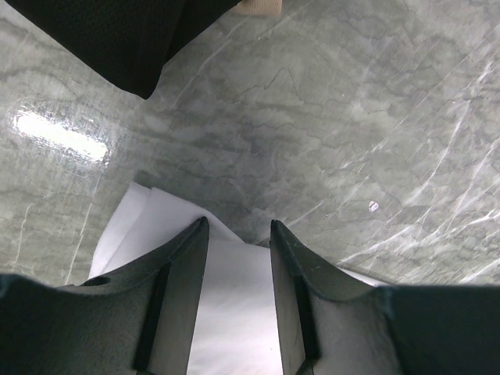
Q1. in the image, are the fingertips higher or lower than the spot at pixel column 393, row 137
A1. lower

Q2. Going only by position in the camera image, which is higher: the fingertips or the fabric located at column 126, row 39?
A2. the fabric located at column 126, row 39

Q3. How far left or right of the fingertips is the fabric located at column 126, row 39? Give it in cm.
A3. 3.0 centimeters left

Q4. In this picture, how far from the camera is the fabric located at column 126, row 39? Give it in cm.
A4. ~8.9 centimeters

